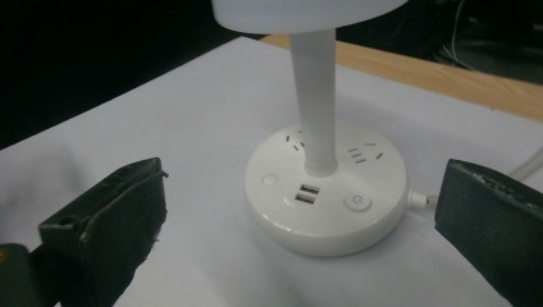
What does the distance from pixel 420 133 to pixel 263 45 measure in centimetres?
30.7

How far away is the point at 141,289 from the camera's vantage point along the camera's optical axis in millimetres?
188

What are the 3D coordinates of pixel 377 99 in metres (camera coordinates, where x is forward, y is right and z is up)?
(0.301, 0.115, 0.059)

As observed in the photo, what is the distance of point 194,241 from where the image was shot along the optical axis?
21.0 centimetres

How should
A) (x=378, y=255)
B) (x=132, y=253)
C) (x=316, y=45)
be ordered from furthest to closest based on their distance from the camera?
1. (x=378, y=255)
2. (x=316, y=45)
3. (x=132, y=253)

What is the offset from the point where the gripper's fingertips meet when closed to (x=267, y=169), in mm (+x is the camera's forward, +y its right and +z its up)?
(98, -12, -6)

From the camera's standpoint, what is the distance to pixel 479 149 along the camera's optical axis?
22.7 cm

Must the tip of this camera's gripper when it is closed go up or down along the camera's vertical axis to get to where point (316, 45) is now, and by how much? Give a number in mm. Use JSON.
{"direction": "up", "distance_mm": 58}

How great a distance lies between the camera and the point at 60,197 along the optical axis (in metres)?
0.270

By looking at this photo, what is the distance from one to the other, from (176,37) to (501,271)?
0.557 meters

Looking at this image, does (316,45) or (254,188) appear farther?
(254,188)

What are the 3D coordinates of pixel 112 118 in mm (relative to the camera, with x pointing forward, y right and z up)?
(371, -213, 47)

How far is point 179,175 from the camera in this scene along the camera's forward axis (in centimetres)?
26.5

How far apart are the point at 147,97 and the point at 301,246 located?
1.078 feet

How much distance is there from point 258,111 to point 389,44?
1.448m

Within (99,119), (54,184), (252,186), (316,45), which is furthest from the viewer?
(99,119)

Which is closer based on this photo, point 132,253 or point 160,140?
point 132,253

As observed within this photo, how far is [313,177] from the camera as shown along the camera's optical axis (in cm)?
19.6

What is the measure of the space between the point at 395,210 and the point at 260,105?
0.206 m

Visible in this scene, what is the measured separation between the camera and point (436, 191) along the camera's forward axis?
0.205 m

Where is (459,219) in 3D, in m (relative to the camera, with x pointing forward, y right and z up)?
(0.077, 0.053, -0.019)

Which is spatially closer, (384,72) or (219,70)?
(384,72)

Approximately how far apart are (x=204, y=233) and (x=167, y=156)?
11.2 centimetres

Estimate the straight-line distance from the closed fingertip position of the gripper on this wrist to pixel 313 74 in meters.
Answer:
0.058

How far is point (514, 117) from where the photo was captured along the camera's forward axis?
24.6cm

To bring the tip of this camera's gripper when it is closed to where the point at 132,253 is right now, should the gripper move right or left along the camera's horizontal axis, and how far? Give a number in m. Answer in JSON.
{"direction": "left", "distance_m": 0.044}

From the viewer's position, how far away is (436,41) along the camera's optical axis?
5.196ft
